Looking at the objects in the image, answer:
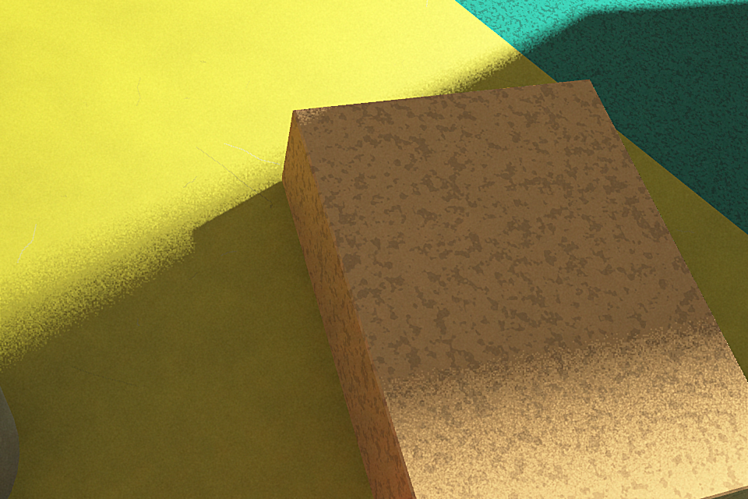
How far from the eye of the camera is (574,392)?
292mm

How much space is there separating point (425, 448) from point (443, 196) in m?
0.096

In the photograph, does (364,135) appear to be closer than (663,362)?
No

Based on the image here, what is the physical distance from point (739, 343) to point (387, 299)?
0.544ft

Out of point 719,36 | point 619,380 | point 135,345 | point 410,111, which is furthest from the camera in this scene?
point 719,36

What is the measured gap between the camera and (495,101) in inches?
13.98

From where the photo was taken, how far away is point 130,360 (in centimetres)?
31.8

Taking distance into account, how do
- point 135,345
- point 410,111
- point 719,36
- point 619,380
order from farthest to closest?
point 719,36
point 410,111
point 135,345
point 619,380

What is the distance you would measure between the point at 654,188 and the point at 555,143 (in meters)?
0.083

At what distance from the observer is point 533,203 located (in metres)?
0.331

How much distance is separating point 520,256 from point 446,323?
4.1 cm

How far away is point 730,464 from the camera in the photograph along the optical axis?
0.948ft

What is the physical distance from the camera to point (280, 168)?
0.375 metres

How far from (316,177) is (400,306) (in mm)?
58

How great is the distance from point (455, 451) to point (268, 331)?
9.3 centimetres

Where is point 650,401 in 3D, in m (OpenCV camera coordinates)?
(0.092, 0.050, 0.296)

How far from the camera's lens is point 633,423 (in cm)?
29.0

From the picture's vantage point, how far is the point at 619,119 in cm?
42.7

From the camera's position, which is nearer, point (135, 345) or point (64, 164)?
point (135, 345)

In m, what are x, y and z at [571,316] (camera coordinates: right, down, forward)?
(0.068, 0.023, 0.308)

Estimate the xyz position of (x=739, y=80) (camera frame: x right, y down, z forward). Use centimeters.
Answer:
(18.7, -8.7, 45.8)

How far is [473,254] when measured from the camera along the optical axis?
31.4cm

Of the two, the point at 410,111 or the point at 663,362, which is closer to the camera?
the point at 663,362
